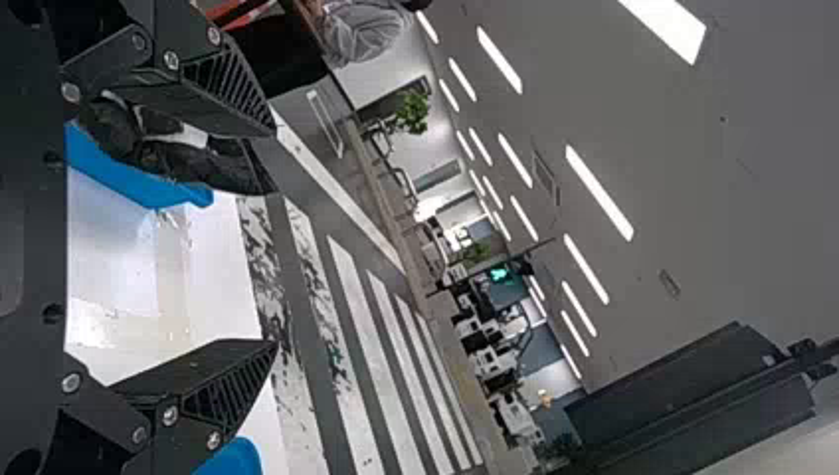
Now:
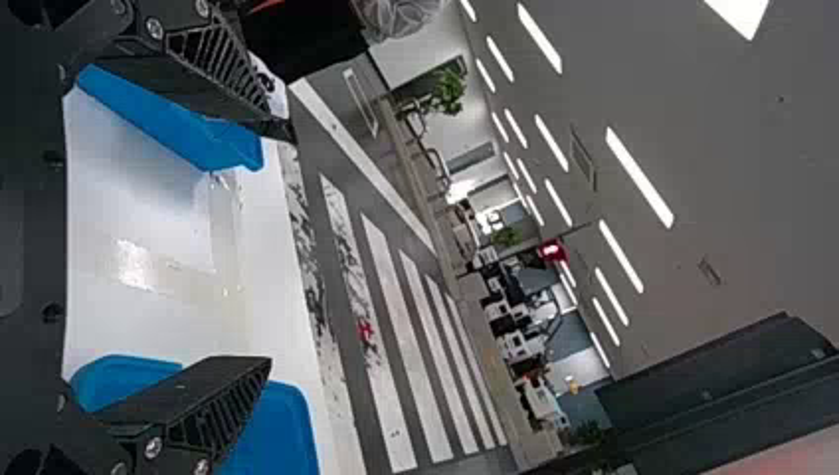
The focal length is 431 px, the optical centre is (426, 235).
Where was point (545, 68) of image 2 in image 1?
[505, 88]
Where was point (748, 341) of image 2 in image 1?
[706, 351]
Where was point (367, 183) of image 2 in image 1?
[333, 204]
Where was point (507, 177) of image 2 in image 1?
[474, 193]
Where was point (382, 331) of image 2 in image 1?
[352, 355]
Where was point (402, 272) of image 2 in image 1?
[371, 293]
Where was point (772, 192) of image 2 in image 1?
[721, 205]
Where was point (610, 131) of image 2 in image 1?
[569, 149]
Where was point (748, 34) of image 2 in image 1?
[690, 59]
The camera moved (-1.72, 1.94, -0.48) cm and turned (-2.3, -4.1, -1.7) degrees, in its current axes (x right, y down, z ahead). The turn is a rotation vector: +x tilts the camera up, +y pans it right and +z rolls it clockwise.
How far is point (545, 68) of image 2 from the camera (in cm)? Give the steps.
In image 1: (505, 88)
Lens distortion: small
Corrected for the turn = (505, 88) rotated by (2.3, 4.1, 1.7) degrees = (544, 69)
Disparity in x = 544 − 545 = -1 px, too small to triangulate
Depth ≈ 597.7 cm
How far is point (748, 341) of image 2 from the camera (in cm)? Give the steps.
In image 1: (706, 351)
Lens distortion: small
Corrected for the turn = (706, 351) rotated by (2.3, 4.1, 1.7) degrees = (745, 347)
Disparity in y = 347 − 341 = 6 px, too small to triangulate
Depth ≈ 144.0 cm
